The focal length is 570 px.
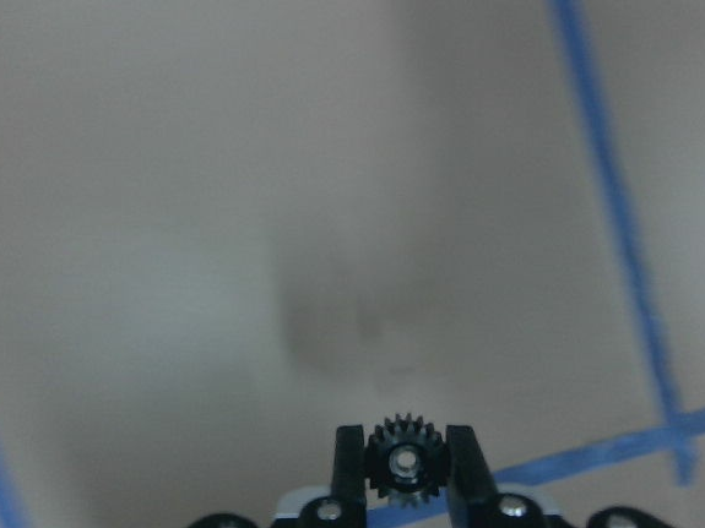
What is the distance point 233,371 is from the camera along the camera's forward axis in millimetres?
196

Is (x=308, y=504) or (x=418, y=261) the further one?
(x=418, y=261)

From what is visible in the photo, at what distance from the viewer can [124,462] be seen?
196 mm

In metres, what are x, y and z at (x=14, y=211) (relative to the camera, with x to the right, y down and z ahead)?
(-0.110, -0.017, 0.186)

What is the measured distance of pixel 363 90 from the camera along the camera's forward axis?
19.0 cm

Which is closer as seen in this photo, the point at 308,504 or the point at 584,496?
the point at 308,504

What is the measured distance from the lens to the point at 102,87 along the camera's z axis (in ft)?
0.603

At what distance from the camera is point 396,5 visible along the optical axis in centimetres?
18.8

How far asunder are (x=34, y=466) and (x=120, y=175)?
0.103m

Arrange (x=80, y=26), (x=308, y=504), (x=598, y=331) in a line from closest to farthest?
(x=308, y=504), (x=80, y=26), (x=598, y=331)

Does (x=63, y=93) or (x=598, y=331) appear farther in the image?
(x=598, y=331)

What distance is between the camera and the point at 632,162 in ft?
0.654

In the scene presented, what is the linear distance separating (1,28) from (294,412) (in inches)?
6.17

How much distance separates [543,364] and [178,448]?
0.431 ft

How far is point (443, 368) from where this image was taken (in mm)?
201

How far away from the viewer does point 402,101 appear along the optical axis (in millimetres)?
191

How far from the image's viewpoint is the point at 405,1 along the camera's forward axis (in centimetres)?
18.8

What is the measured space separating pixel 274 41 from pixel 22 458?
16.3cm

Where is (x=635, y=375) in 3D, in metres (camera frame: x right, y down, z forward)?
(0.103, 0.041, 0.207)

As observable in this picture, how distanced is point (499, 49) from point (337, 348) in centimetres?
11.6

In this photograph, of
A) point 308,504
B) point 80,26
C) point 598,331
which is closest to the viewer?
point 308,504

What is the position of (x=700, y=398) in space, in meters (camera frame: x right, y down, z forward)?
(0.129, 0.050, 0.209)
